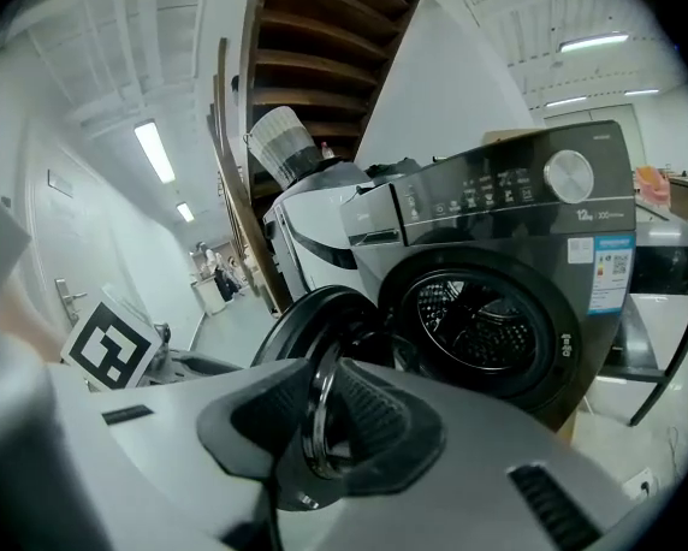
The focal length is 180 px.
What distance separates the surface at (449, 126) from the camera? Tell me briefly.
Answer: 1138 millimeters or so.
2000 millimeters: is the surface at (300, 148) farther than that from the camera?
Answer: no
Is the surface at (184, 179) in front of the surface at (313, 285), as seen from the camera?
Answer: no
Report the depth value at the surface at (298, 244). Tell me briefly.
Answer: About 908 millimeters from the camera.
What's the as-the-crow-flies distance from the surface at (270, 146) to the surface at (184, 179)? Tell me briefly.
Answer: Around 2850 millimeters, point to point.
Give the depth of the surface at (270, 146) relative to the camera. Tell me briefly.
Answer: 855 millimeters or so.
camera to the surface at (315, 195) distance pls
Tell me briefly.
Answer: The depth is 767 millimeters.
